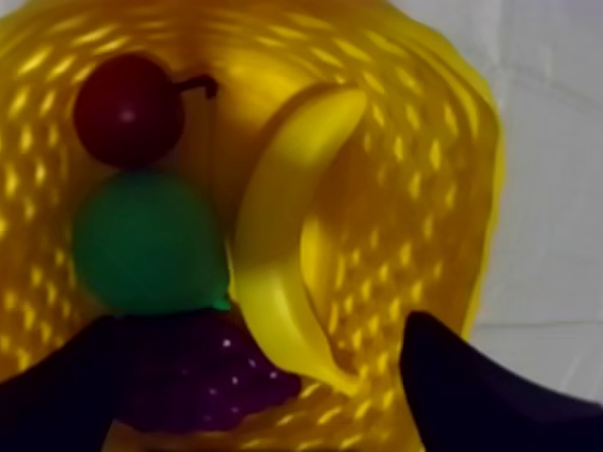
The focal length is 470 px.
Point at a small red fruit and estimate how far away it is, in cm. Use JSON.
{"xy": [128, 112], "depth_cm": 16.2}
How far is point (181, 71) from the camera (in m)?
0.197
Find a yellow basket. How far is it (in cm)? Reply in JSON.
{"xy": [431, 180], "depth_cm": 18.3}
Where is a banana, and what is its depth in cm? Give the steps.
Pixel: (285, 241)
Opposite edges: (293, 371), (300, 103)
Apparent size = √((300 - 293)² + (371 - 103)²) = 268 px
Actual size ≈ 13.0 cm
Distance from the camera = focal length × actual size / apparent size = 470 × 13.0 / 268 = 22.8 cm
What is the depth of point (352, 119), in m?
0.207
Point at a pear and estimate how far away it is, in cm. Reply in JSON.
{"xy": [148, 241], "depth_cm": 17.5}
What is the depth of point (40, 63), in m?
0.133
